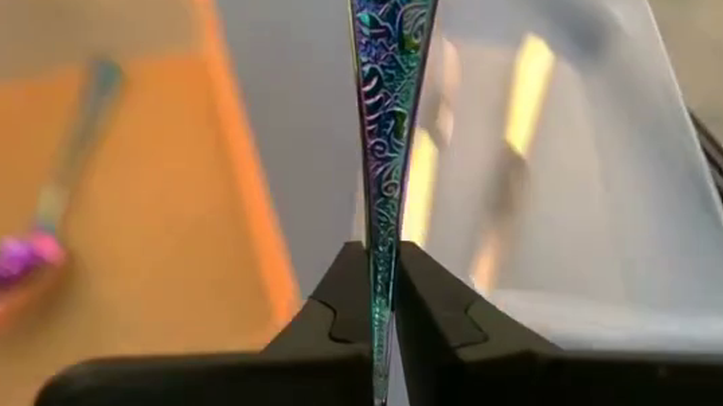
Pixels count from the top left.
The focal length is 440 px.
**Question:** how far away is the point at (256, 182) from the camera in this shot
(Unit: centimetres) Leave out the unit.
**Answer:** 28.2

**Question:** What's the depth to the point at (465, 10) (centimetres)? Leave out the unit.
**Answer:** 34.3

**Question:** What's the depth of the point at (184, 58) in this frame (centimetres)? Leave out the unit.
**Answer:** 31.3

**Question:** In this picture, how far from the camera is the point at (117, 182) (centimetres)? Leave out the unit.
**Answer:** 26.7

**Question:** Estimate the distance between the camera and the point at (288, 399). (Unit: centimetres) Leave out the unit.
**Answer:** 3.5

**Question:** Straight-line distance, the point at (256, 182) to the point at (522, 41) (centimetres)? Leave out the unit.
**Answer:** 24.6

